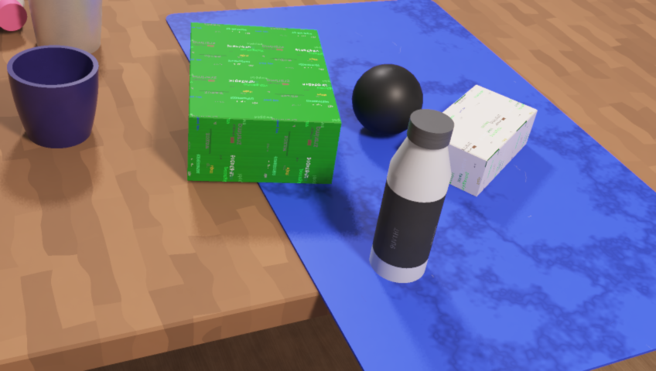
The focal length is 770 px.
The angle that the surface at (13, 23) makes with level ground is 90°.
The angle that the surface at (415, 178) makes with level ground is 71°.
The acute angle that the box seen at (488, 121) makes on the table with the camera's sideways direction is 56°.
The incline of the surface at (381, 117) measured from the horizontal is 89°.
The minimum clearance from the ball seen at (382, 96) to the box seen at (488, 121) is 19 mm.
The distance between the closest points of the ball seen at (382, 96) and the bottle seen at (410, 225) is 133 mm.
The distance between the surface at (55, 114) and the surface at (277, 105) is 181 mm.
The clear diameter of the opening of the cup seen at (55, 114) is 64 mm.
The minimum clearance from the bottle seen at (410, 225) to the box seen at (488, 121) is 100 mm.
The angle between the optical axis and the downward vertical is 53°.
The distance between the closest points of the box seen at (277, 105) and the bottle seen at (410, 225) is 83 mm.
